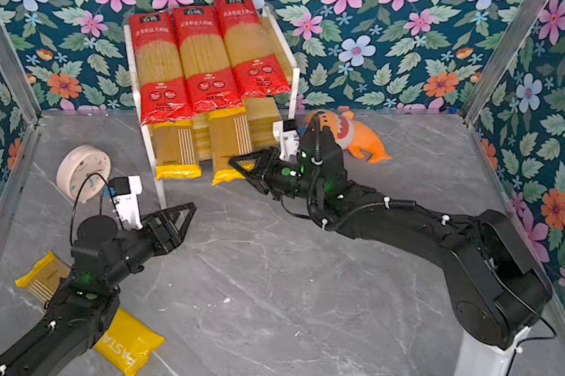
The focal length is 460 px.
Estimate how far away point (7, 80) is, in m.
1.153
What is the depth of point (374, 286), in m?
0.928
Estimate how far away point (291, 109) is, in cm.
87.6
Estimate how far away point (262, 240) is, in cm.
99.4
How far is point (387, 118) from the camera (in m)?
1.223
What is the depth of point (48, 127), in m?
1.230
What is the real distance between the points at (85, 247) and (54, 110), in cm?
73.7
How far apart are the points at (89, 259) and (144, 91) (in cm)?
28.9
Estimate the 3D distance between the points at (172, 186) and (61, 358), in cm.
55.8
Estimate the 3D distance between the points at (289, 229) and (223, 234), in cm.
14.6
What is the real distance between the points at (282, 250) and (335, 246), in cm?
11.4
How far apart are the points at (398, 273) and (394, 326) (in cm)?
11.4
